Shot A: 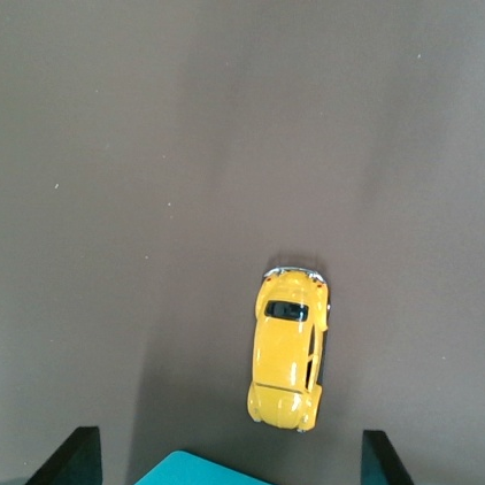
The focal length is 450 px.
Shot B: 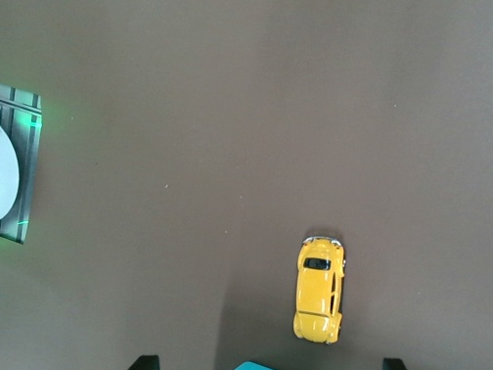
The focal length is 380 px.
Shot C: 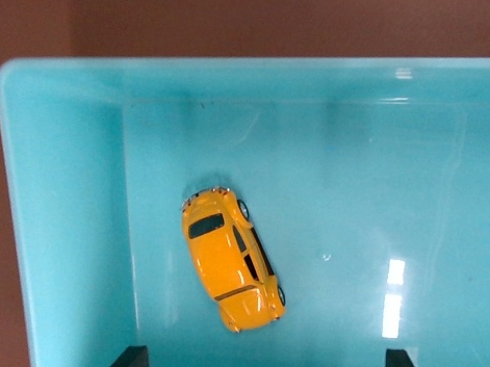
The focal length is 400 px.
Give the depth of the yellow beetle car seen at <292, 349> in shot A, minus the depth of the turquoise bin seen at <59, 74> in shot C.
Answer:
6.6 centimeters
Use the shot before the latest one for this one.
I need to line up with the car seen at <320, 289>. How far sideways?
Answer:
3.2 centimeters to the right
